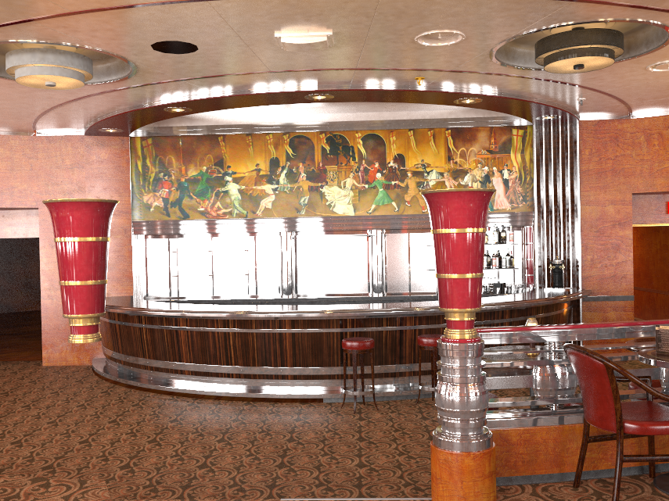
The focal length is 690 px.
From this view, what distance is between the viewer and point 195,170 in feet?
35.7

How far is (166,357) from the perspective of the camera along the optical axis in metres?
8.55

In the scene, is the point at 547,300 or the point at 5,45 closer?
the point at 5,45

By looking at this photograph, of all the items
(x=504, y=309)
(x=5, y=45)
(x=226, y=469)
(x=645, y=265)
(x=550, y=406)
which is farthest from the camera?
(x=645, y=265)

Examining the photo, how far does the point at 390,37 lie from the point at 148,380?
5255 millimetres

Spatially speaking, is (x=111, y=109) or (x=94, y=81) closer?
(x=94, y=81)

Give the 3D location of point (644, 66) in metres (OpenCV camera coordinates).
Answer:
(3.32, -1.97, 7.46)

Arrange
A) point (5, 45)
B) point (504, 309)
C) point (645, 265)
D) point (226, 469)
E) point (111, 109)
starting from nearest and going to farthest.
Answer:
1. point (226, 469)
2. point (5, 45)
3. point (504, 309)
4. point (111, 109)
5. point (645, 265)

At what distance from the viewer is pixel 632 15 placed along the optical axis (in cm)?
574

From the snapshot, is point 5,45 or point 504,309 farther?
point 504,309

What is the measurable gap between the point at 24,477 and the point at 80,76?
4.13m

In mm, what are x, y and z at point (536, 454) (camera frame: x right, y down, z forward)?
(1130, 1144, 3888)

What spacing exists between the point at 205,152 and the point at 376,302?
3558 millimetres

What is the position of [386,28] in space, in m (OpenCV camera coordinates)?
(0.45, -1.90, 5.94)

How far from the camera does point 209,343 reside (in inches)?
323

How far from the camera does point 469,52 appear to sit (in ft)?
22.2

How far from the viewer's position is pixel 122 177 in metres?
10.8

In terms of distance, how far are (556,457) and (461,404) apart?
86 cm

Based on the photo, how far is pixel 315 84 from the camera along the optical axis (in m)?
7.89

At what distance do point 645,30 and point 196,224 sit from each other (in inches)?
268

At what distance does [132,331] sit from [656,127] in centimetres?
793

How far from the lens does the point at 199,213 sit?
35.7 feet

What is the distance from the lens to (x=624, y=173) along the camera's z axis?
10349 millimetres
